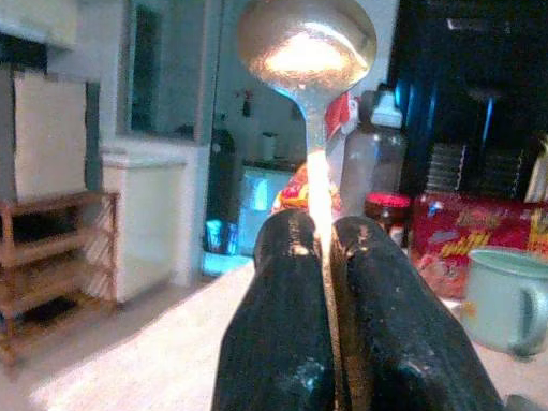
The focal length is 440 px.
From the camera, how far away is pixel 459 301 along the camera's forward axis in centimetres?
48.9

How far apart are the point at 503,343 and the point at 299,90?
350 millimetres

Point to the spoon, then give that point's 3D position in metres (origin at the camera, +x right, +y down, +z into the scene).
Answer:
[306,42], at (0.009, -0.047, 0.126)

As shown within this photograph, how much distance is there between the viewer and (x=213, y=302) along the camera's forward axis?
0.440 metres

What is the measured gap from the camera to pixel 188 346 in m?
0.349

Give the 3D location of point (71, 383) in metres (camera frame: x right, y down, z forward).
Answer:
(-0.131, 0.115, 0.288)

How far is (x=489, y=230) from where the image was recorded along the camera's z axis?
478 millimetres

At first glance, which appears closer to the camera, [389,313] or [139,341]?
[389,313]

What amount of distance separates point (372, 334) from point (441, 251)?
0.471 metres

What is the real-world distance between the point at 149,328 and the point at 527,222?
1.321ft

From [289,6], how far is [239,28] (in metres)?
0.016

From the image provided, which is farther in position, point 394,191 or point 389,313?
point 394,191

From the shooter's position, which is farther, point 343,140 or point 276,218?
point 343,140

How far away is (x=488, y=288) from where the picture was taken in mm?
382

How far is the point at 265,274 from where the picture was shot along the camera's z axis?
71 mm

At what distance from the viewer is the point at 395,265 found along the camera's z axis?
0.071 m

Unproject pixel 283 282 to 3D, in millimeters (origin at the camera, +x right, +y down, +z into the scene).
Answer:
(2, 12, 68)

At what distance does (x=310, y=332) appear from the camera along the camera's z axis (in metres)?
0.060
